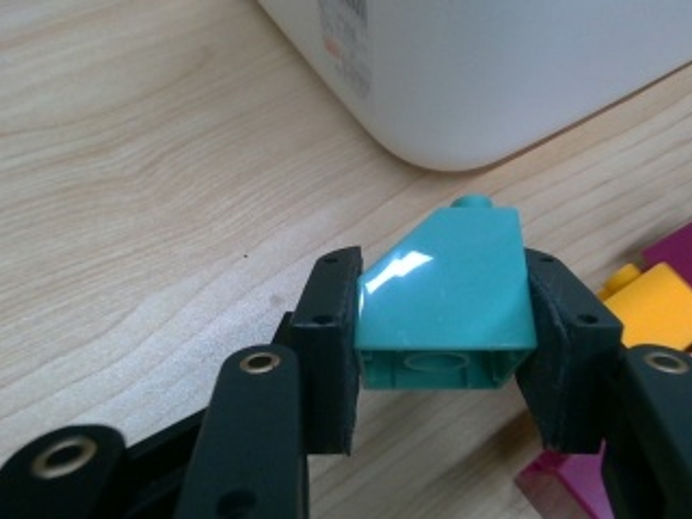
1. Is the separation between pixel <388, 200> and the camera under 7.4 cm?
No.
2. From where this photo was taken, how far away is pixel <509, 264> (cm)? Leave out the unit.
9.1
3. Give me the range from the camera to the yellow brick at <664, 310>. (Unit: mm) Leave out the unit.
105
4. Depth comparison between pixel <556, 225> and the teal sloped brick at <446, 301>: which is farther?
pixel <556, 225>
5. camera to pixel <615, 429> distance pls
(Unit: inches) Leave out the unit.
2.7
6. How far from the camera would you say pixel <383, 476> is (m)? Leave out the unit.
0.121
